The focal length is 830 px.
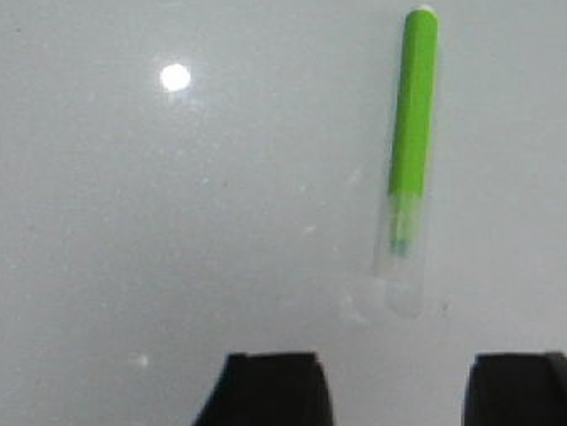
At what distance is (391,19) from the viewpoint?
398mm

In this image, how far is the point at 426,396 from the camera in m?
0.331

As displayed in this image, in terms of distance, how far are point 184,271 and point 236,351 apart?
1.77 inches

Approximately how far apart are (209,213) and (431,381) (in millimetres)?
119

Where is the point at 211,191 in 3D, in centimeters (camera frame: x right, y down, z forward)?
(-3.1, -1.0, 36.9)

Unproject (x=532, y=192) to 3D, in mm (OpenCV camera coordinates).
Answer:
(111, -9, 361)

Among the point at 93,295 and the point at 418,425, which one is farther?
the point at 93,295

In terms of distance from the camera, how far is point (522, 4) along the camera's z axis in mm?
398

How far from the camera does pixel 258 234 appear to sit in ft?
1.184

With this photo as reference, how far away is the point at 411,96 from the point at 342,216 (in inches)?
2.45

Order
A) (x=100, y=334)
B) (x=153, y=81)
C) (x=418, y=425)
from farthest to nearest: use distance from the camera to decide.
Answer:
(x=153, y=81) → (x=100, y=334) → (x=418, y=425)

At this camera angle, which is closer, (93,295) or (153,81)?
(93,295)

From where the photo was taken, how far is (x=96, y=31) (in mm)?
402

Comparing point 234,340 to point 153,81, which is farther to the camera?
point 153,81

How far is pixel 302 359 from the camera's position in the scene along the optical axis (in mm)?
112

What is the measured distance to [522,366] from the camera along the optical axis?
10.8 centimetres

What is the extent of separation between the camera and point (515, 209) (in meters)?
0.359

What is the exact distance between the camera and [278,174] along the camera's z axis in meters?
0.371

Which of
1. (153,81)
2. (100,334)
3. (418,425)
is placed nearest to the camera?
(418,425)

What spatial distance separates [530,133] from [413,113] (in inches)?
2.27

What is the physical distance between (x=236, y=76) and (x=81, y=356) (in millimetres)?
141

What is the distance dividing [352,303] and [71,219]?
125 millimetres

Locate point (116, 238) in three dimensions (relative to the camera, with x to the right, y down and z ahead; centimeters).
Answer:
(-7.0, 1.1, 36.3)
